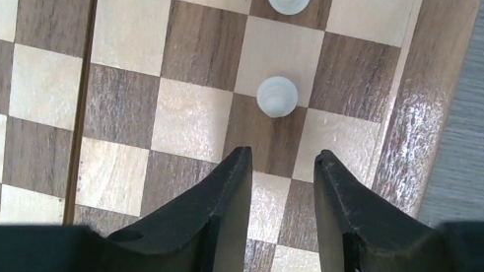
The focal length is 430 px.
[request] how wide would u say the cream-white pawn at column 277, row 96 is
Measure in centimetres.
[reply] 1.6 centimetres
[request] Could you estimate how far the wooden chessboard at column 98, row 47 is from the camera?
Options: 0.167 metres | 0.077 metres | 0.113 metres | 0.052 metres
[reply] 0.167 metres
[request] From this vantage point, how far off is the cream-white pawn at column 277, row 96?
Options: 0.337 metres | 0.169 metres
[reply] 0.169 metres
